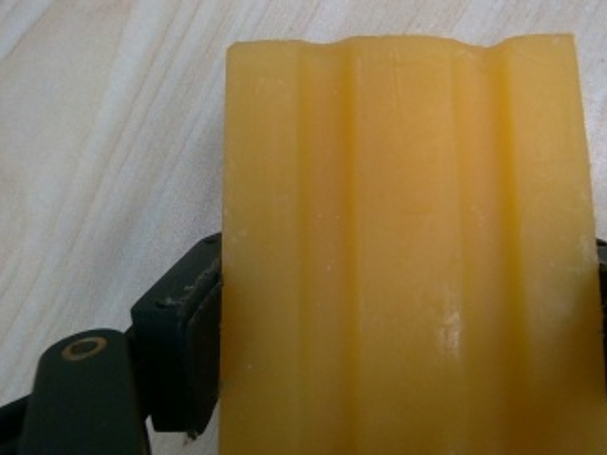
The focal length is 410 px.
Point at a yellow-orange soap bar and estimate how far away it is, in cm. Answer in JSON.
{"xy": [406, 256], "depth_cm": 6.8}
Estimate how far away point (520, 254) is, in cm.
6.8
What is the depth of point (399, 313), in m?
0.07
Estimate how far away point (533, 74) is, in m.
0.07
